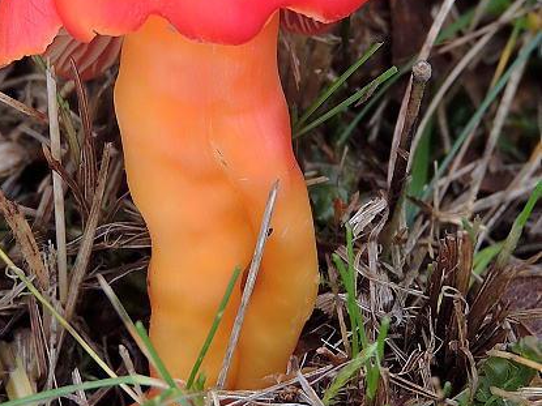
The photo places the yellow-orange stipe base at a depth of 16.7 cm.
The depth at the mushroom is 14.6 cm.
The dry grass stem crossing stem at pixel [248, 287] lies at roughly 16.4 cm from the camera.
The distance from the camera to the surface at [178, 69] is 16.3 cm.
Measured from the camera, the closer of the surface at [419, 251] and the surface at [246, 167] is the surface at [246, 167].
